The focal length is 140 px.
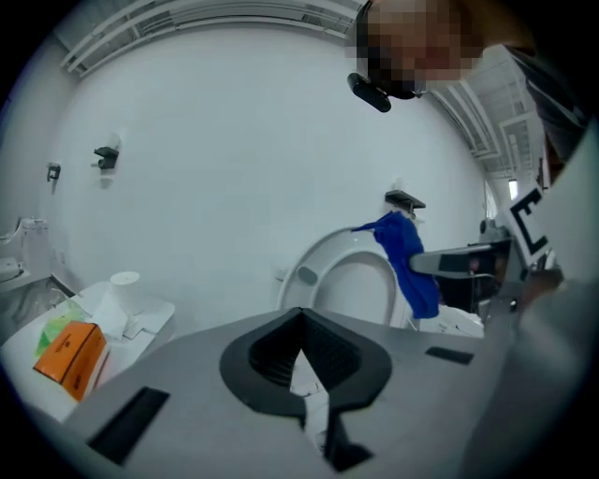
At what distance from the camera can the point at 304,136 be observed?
604mm

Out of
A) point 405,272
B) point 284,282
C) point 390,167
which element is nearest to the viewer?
point 405,272

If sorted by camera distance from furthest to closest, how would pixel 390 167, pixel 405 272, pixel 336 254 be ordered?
pixel 390 167 > pixel 336 254 > pixel 405 272

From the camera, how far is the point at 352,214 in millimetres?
676

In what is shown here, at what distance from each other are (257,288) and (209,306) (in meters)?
0.257

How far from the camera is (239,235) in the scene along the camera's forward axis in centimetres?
58.0

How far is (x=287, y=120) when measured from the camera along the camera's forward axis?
0.582 m

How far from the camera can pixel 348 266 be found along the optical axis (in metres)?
0.280

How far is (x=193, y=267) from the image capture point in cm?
54.5

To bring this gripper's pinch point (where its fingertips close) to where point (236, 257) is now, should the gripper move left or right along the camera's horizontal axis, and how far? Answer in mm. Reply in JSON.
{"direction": "left", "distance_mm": 275}

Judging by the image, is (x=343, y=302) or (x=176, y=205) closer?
(x=343, y=302)

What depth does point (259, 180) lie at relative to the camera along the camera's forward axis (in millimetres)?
582

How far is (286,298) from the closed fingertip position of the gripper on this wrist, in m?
0.144

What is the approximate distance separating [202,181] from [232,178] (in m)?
0.139

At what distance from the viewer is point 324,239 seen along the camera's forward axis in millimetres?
265

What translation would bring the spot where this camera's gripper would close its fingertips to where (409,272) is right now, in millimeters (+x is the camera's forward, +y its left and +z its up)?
(37, -131, 12)

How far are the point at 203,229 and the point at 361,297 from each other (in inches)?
25.02

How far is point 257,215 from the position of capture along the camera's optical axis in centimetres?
59.1

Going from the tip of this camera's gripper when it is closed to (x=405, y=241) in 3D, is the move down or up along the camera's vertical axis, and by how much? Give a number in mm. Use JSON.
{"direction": "up", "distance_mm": 50}

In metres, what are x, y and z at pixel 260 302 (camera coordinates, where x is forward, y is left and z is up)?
(0.612, 0.172, -0.294)

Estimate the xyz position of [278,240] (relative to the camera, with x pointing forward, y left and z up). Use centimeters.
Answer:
(61.5, 8.5, -0.6)

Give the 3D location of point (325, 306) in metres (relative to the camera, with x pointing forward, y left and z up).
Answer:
(0.263, -0.054, -0.133)

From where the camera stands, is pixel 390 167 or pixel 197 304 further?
pixel 390 167

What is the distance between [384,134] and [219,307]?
1355 mm

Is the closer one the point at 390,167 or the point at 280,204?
the point at 280,204

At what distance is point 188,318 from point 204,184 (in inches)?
25.52

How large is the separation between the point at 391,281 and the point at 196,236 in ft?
2.405
